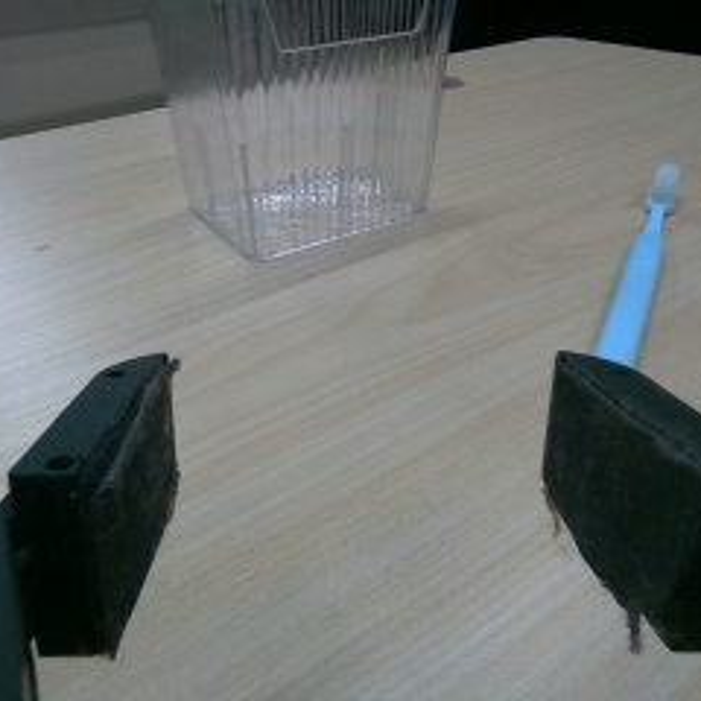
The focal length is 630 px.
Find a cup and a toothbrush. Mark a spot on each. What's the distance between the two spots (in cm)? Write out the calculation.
Cup: at (305, 118), depth ≈ 24.3 cm
Toothbrush: at (641, 270), depth ≈ 24.2 cm
Offset in the image plane ≈ 14.2 cm
Depth offset = 24.3 − 24.2 = 0.1 cm
Straight-line distance = √(offset in the image plane² + depth offset²) = √(14.2² + 0.1²) = 14.2 cm
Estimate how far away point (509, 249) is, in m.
0.272
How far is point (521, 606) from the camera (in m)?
0.131
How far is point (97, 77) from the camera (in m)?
1.435
